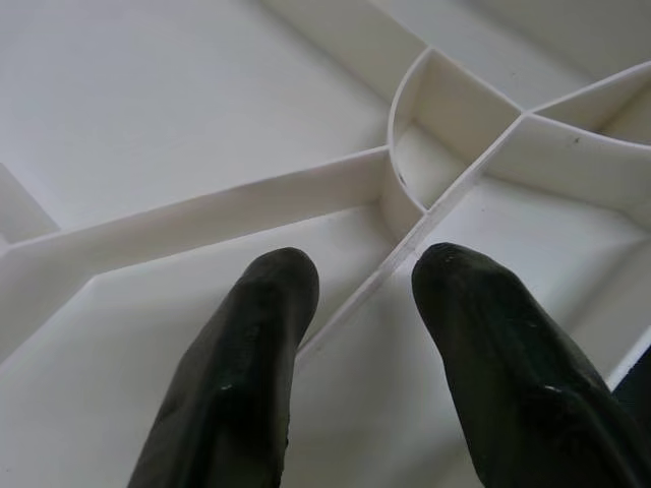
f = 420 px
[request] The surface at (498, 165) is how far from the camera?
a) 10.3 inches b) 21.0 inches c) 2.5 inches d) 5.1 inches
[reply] d
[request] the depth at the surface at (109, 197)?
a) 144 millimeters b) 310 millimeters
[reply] a
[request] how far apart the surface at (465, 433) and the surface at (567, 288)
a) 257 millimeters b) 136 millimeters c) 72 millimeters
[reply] c
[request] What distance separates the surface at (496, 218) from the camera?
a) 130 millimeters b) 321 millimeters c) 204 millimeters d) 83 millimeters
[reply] a
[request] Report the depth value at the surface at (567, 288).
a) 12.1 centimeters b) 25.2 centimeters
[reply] a
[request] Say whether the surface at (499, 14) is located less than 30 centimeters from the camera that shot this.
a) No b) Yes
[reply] b
